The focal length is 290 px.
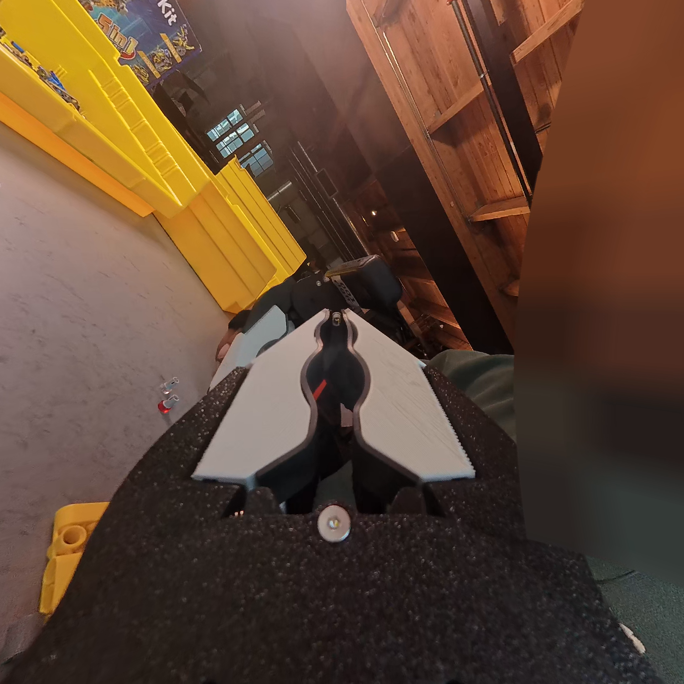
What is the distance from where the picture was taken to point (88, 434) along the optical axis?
137mm

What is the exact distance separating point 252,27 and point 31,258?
18.972 ft

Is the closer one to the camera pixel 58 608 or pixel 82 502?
pixel 58 608

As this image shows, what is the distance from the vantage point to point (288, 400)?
3.28 inches

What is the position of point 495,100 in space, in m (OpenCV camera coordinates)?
(1.308, -2.060, 2.453)

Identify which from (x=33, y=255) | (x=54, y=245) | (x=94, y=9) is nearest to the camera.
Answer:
(x=33, y=255)

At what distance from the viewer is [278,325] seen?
0.26 meters

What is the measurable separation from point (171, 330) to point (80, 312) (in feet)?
0.28

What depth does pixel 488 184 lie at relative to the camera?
3700mm

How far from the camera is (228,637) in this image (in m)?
0.04

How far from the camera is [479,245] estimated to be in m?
4.18

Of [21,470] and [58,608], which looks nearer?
[58,608]

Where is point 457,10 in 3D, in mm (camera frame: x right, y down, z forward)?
(881, -2537, 2194)

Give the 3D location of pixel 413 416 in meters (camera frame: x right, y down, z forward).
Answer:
(0.020, 0.020, 0.078)

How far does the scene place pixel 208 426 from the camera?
0.246 feet

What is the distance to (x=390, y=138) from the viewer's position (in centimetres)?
386.0

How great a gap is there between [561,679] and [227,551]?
0.05 meters

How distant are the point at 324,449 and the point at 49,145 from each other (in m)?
0.41

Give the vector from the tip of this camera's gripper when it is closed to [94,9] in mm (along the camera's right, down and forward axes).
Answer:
(-352, -458, 255)

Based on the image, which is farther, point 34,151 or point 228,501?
point 34,151

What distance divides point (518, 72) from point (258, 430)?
3850mm

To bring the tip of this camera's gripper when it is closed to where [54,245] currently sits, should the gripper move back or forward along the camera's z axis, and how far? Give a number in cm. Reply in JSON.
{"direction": "forward", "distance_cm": 4.7}

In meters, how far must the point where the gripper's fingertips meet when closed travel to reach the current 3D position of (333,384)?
0.16

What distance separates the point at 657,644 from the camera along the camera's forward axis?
152 mm

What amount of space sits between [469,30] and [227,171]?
113.48 inches

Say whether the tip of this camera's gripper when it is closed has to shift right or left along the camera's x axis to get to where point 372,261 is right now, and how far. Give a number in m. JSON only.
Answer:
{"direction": "right", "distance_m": 0.024}

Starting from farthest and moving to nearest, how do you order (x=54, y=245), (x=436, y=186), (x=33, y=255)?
(x=436, y=186) → (x=54, y=245) → (x=33, y=255)
